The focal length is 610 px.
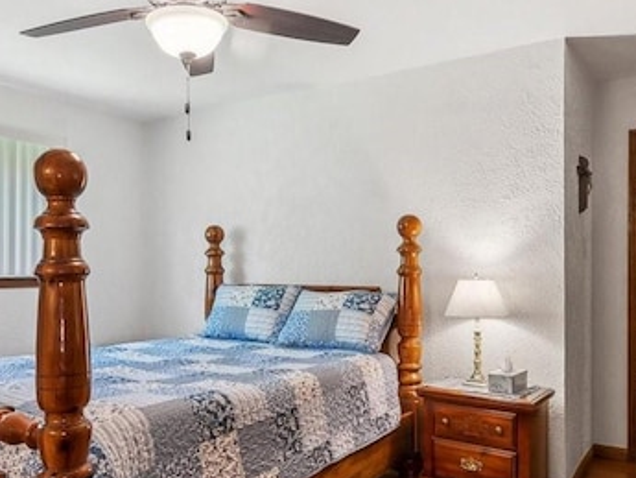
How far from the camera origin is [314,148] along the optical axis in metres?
3.95

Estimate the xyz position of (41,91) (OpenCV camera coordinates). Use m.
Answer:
(-1.79, -0.95, 3.89)

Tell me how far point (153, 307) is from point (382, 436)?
7.73 ft

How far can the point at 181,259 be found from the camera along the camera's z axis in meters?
4.53

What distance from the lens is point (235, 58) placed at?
3.36m

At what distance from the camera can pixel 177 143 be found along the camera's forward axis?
4.59 metres

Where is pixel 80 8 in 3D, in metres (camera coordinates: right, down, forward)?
(-1.05, -1.01, 2.68)

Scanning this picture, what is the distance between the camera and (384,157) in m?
3.68

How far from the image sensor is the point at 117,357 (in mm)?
2888

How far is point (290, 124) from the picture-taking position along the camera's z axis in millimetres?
4050

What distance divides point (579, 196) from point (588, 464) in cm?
155

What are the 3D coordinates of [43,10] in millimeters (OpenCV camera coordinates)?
(-1221, -1010, 2697)

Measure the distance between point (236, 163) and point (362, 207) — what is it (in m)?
1.04

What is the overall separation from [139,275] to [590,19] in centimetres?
339

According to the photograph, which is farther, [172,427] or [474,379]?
[474,379]

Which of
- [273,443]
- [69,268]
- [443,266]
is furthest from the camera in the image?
[443,266]

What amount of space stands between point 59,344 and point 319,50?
2.27 metres

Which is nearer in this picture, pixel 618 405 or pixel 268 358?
pixel 268 358

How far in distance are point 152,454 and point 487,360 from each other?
2.12 m

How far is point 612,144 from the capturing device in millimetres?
3850

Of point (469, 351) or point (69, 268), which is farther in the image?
point (469, 351)

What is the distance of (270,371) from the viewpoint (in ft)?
8.28

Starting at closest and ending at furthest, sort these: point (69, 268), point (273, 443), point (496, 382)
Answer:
1. point (69, 268)
2. point (273, 443)
3. point (496, 382)
